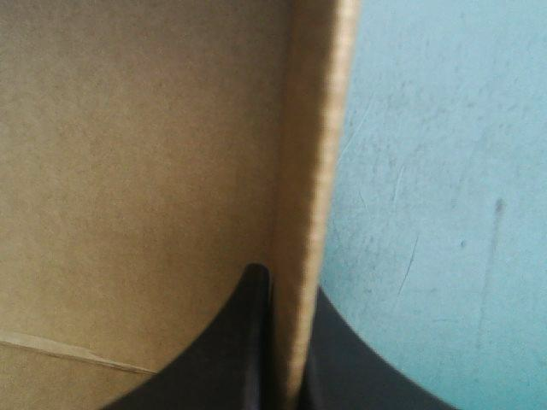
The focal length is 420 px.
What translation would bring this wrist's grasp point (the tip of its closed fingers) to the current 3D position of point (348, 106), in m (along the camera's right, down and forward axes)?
(0.054, -0.090, 0.186)

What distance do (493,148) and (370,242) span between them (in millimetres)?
112

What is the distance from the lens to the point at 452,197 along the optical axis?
300 mm

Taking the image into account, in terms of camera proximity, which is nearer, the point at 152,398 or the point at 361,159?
the point at 152,398

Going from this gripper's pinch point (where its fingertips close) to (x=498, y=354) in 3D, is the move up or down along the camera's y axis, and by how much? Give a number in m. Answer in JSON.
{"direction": "down", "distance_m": 0.083}

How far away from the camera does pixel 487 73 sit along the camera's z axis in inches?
12.26

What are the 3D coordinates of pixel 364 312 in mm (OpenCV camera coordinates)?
(64, 88, 293)

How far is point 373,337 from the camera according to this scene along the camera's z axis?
292 millimetres

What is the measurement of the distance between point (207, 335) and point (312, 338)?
20mm

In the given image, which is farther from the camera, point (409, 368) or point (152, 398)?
point (409, 368)

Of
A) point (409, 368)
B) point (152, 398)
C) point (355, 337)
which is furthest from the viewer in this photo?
point (409, 368)

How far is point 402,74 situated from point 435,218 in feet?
0.351

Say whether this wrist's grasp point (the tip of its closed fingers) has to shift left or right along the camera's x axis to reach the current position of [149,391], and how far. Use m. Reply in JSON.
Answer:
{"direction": "left", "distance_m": 0.020}

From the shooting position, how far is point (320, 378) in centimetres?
6.9

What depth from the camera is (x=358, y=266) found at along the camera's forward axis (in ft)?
0.970

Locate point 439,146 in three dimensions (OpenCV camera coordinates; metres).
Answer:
(0.120, -0.028, 0.305)

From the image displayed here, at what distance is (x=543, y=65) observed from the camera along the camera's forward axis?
312 millimetres

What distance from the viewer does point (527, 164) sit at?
0.303 metres

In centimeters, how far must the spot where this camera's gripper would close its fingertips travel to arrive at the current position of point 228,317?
3.5

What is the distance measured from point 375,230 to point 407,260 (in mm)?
30

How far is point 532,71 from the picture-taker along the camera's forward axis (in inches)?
12.26

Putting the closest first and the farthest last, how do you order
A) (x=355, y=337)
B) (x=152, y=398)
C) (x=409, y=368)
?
(x=152, y=398), (x=355, y=337), (x=409, y=368)

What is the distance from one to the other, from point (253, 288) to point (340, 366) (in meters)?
0.035

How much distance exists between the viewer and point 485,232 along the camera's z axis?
0.978 feet

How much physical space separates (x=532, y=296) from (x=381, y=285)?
103 mm

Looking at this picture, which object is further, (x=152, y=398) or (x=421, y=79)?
(x=421, y=79)

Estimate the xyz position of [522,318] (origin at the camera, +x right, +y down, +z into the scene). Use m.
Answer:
(0.172, 0.091, 0.293)
